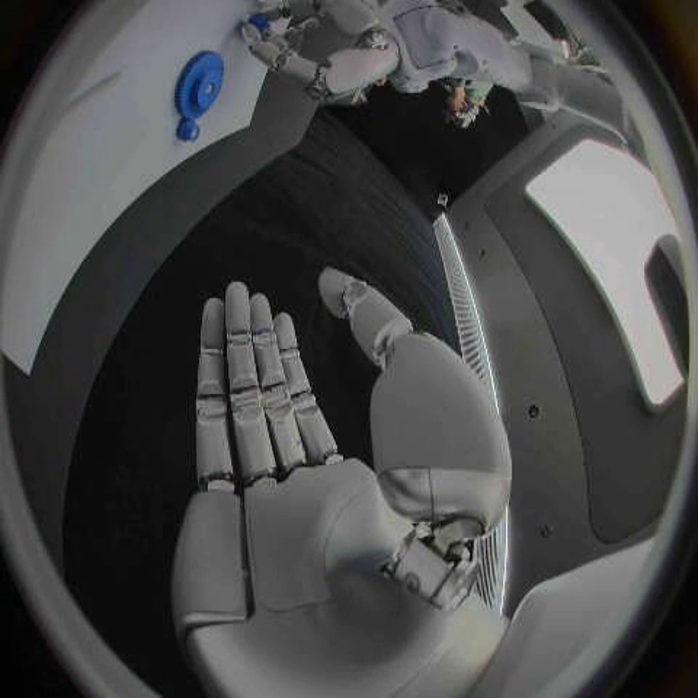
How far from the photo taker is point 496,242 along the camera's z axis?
1.74m

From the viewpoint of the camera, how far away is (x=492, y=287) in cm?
169.8

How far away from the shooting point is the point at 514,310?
1417 mm

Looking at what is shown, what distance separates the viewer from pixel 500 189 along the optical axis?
1.77m

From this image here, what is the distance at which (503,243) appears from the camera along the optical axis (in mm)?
1650
